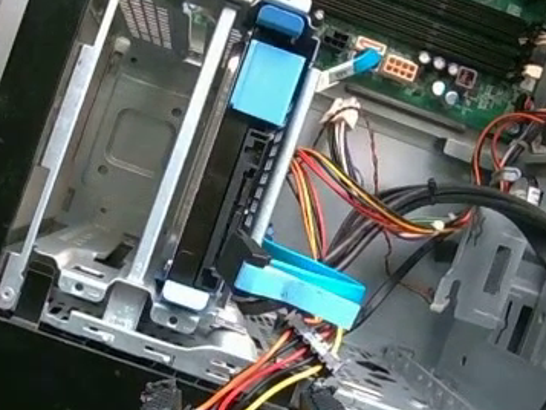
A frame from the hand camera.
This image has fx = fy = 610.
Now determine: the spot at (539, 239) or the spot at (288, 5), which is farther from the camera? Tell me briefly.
The spot at (539, 239), by depth.
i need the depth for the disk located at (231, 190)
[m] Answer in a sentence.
It's 0.227m away.
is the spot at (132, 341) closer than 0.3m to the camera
Yes.
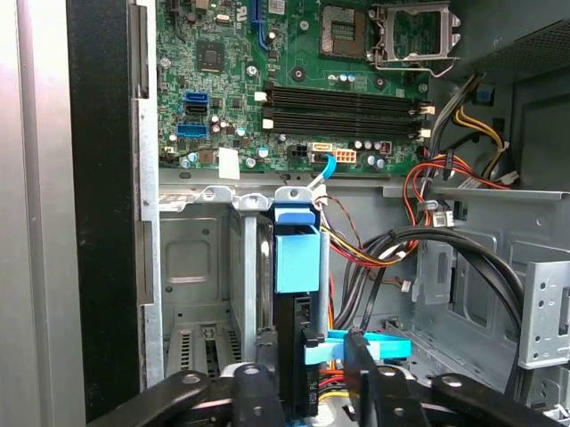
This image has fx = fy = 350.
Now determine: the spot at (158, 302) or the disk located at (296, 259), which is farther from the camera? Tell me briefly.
The disk located at (296, 259), by depth.
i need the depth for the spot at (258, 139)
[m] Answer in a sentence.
It's 0.290m away.
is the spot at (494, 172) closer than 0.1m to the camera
No.
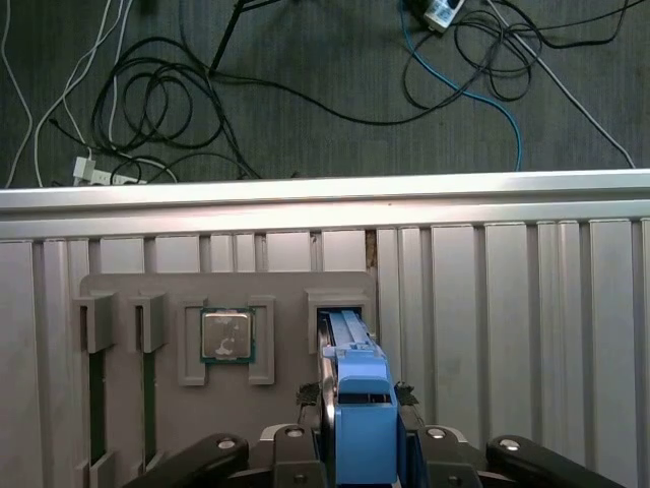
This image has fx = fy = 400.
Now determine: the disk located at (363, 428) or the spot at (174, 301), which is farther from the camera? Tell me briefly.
The spot at (174, 301), by depth.
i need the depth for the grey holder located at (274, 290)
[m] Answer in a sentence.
It's 0.282m away.
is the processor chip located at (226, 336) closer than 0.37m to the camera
Yes.
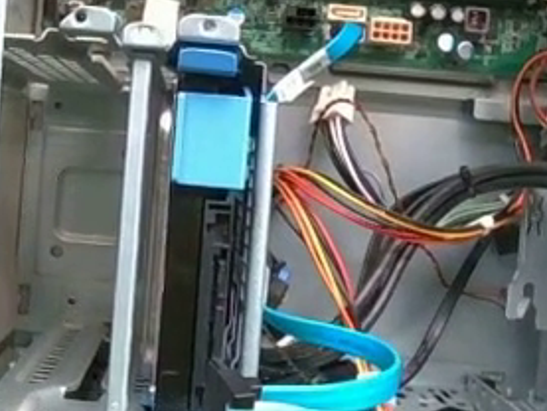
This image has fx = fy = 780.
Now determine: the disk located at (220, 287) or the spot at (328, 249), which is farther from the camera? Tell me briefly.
The spot at (328, 249), by depth.
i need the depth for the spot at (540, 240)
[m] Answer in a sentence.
It's 0.341m away.
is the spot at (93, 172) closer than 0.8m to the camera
Yes.
